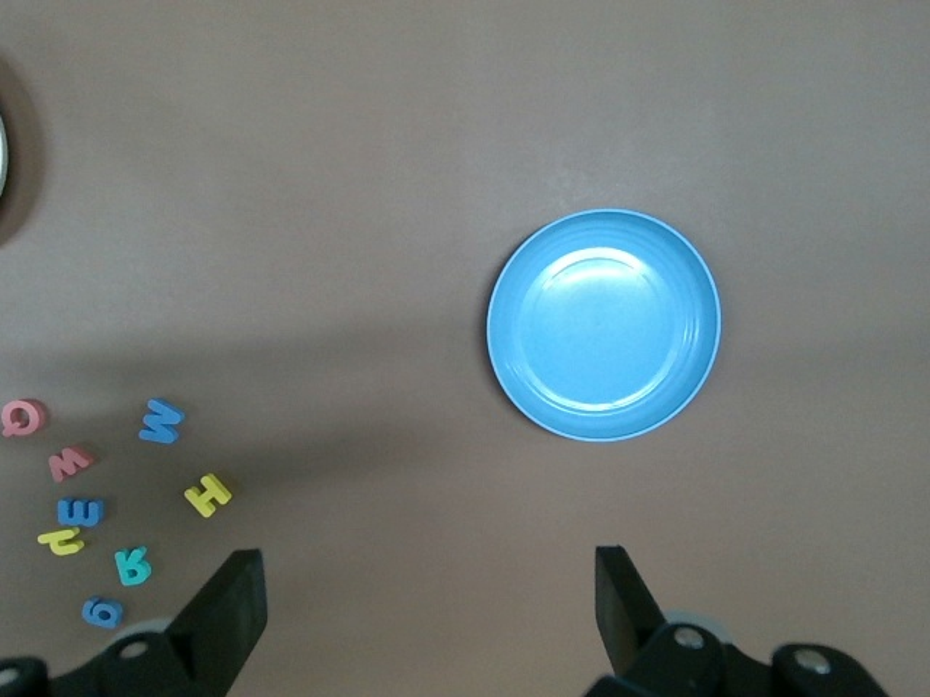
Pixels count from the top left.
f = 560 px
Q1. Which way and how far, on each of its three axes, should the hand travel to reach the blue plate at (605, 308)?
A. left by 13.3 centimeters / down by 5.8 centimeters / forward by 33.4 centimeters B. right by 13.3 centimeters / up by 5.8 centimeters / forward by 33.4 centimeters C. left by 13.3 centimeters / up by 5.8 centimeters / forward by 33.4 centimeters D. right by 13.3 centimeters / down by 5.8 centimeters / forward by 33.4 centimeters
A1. B. right by 13.3 centimeters / up by 5.8 centimeters / forward by 33.4 centimeters

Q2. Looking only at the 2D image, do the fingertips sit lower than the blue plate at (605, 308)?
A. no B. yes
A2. B. yes

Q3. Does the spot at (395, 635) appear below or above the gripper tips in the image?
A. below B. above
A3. A. below

